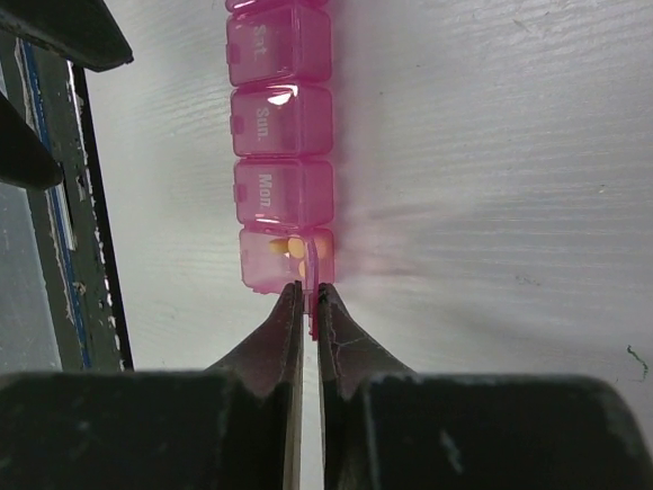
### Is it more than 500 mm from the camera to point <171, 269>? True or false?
False

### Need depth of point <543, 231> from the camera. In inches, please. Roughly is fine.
About 5 in.

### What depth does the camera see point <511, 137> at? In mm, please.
Roughly 138 mm.

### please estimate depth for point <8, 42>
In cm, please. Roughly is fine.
About 34 cm.

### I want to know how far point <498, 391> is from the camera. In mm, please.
34 mm, roughly.

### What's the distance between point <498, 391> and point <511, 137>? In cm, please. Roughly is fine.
Approximately 12 cm.

